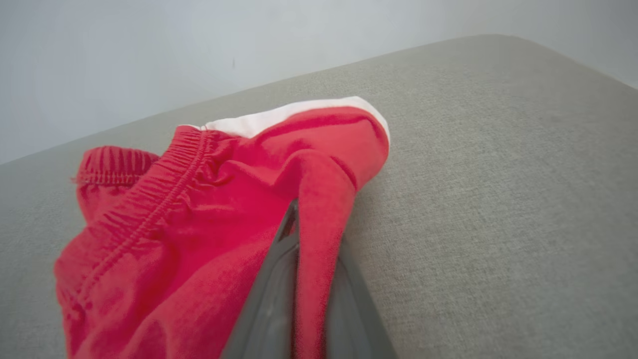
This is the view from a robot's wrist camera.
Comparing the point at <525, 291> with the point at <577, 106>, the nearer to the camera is the point at <525, 291>.
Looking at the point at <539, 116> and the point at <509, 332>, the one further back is the point at <539, 116>.
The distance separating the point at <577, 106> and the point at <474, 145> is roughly 11.1cm.
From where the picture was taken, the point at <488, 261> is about 12.2cm away.
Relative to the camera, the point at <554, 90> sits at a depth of 21.2cm.
